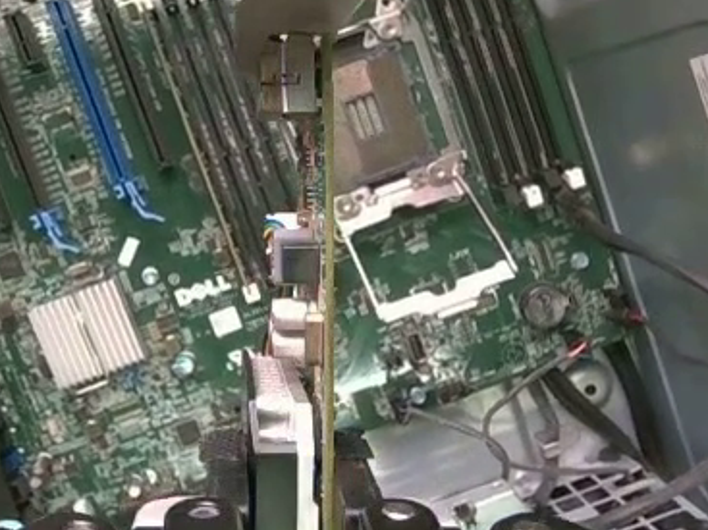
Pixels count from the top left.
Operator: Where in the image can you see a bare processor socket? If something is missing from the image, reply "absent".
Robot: (x=392, y=166)
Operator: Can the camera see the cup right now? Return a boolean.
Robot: false
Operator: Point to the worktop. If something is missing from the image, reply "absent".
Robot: absent
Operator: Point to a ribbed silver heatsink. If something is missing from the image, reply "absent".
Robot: (x=85, y=328)
